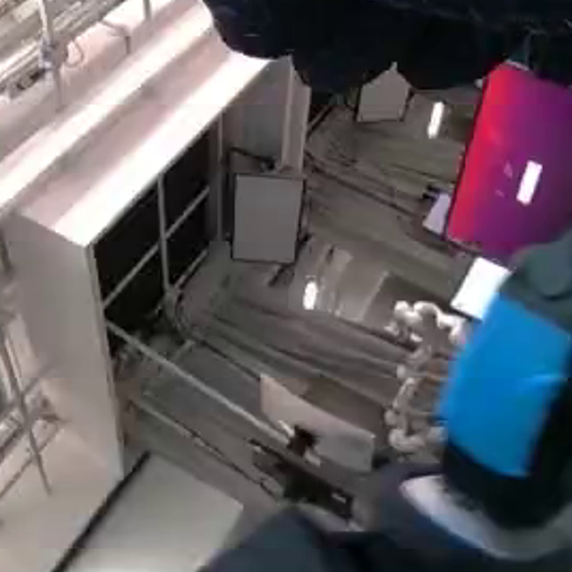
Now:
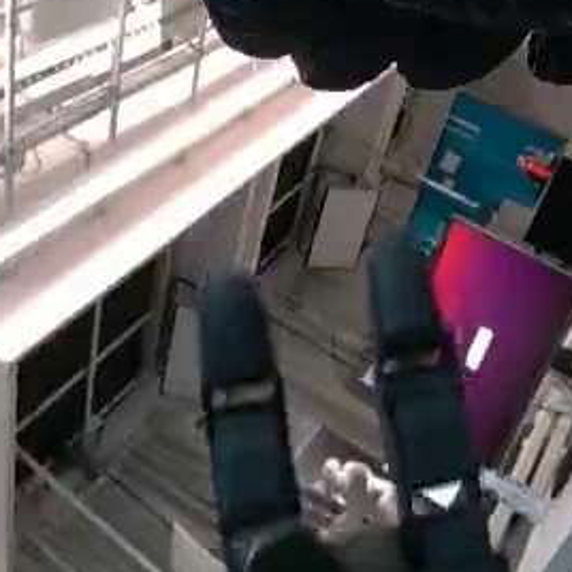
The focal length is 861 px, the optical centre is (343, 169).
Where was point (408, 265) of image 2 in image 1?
moved
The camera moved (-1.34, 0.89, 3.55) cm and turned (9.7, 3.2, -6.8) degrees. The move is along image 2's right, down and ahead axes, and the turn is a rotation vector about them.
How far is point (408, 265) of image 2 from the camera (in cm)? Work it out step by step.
In image 1: it moved, so can't triangulate
Estimated depth ≈ 23.8 cm
